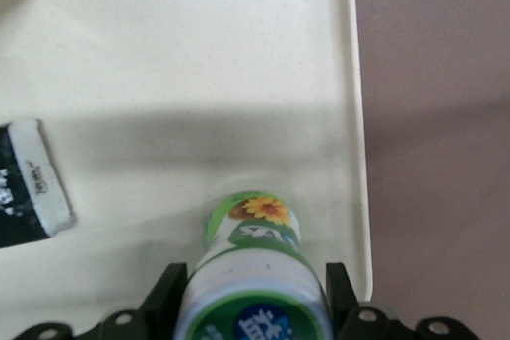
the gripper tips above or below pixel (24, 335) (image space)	Above.
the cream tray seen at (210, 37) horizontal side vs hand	Left.
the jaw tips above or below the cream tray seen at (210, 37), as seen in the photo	Below.
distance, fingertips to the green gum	36 millimetres.
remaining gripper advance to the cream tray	36 millimetres.
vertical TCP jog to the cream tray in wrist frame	100 millimetres up.
